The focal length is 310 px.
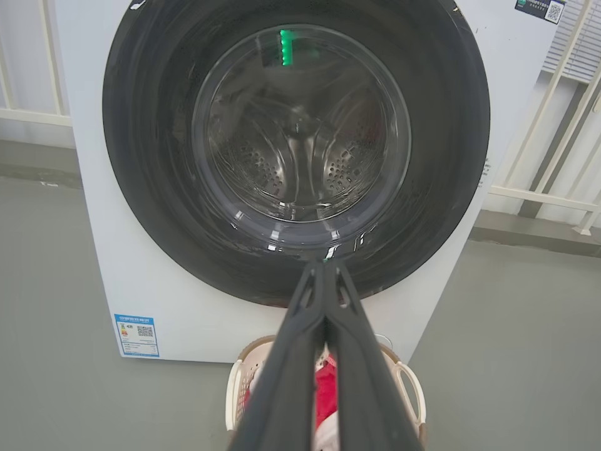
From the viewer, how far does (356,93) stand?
0.386m

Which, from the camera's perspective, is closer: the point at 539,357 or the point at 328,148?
the point at 328,148

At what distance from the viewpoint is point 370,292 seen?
48.1 cm

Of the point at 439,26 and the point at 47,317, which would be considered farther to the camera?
the point at 47,317

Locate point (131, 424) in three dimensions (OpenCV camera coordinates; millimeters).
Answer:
(-274, 323, 516)

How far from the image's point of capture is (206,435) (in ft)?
1.688

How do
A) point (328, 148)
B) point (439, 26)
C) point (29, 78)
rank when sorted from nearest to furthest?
1. point (439, 26)
2. point (328, 148)
3. point (29, 78)

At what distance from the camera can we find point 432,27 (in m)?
0.314

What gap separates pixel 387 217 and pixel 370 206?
3.5cm

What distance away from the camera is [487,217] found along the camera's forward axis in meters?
1.439

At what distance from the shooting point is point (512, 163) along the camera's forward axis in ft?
4.424

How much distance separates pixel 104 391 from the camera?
0.559 metres

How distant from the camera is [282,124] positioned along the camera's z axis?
427 millimetres

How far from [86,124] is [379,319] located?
540 millimetres

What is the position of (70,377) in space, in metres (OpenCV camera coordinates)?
(-0.412, 0.273, 0.572)

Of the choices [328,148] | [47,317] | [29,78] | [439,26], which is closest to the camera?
[439,26]

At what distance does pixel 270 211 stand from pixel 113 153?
0.220 m

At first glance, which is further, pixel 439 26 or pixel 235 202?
pixel 235 202

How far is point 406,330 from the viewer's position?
0.585 m

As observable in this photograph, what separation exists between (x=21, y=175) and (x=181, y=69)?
1145 millimetres

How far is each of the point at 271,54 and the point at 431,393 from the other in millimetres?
686

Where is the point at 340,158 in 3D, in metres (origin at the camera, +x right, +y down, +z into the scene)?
(0.058, -0.098, 0.445)

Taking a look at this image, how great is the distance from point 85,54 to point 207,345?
0.487 m
